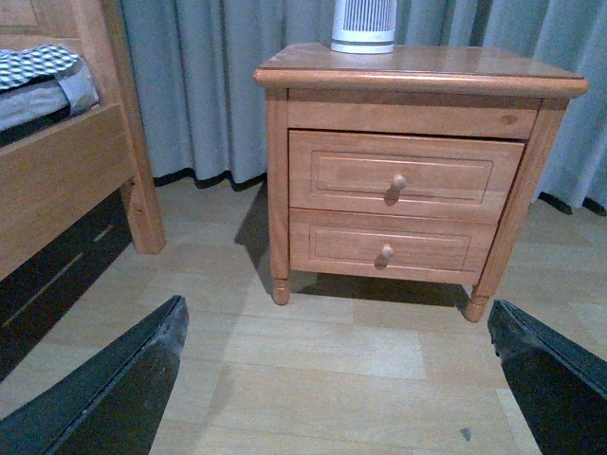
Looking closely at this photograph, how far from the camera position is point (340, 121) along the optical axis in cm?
57.0

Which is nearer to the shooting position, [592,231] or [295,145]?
[295,145]

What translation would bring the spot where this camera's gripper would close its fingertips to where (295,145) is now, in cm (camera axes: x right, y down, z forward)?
(-2.1, -16.0, 50.0)

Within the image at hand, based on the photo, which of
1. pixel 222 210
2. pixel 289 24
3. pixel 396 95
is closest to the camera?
pixel 396 95

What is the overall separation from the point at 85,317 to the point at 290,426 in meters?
0.491

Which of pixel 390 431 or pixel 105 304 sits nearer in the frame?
pixel 390 431

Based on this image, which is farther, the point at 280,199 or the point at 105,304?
the point at 105,304

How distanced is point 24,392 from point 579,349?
0.802 meters

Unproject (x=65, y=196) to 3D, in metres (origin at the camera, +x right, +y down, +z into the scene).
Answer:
(-0.396, -0.060, 0.627)

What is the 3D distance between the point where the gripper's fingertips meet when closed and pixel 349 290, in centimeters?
77.7

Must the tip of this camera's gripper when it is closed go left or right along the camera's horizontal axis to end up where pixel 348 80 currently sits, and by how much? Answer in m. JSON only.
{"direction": "right", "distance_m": 0.055}

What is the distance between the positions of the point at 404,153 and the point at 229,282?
1.662 ft

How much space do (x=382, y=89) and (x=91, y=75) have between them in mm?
529

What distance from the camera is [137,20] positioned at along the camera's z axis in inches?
37.09

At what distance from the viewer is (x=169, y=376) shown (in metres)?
0.090

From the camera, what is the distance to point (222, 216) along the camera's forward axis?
3.780 ft

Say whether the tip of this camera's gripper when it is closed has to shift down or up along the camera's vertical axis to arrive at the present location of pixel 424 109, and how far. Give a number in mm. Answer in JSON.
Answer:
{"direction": "up", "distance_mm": 202}

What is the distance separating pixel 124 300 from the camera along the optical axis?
830mm

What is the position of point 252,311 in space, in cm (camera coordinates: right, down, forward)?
(-10.7, 16.7, 80.6)

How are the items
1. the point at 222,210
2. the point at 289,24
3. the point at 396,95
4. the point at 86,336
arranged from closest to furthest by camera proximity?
the point at 396,95 < the point at 86,336 < the point at 289,24 < the point at 222,210

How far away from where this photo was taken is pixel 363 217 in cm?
65.1

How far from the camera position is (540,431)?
83 mm

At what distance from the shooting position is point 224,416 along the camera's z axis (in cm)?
60.3

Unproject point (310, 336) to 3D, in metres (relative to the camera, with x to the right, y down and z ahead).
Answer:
(0.015, 0.205, 0.746)

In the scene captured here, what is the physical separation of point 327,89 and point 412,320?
1.623 feet

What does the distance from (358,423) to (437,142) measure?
1.491ft

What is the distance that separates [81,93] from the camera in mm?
656
